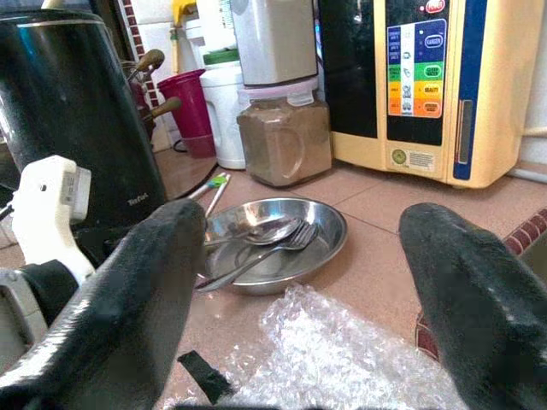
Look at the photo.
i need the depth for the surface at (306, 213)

396 millimeters.

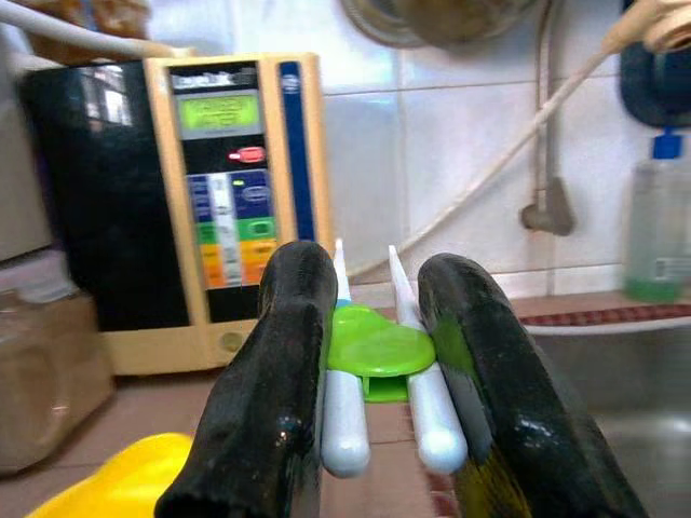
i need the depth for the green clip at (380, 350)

87 millimeters.

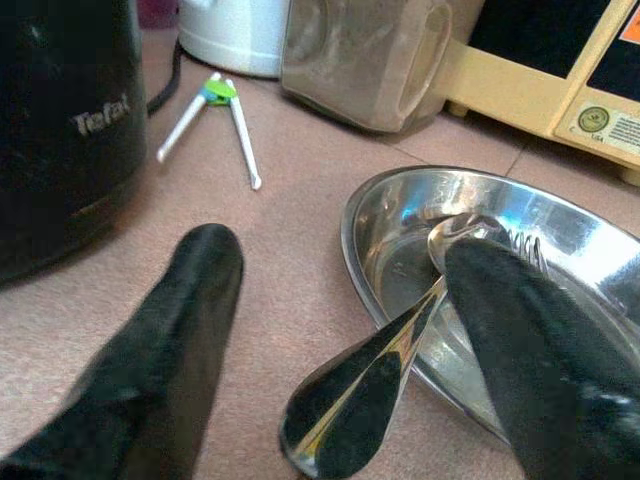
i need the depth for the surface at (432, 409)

137 millimeters.

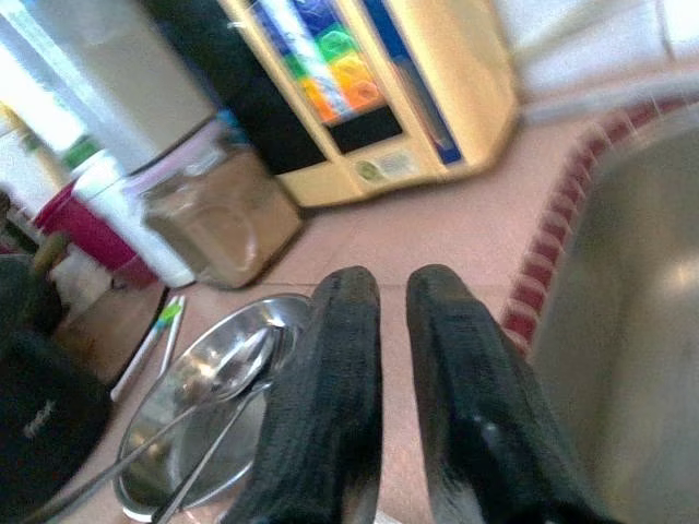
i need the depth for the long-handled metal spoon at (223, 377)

326 millimeters.

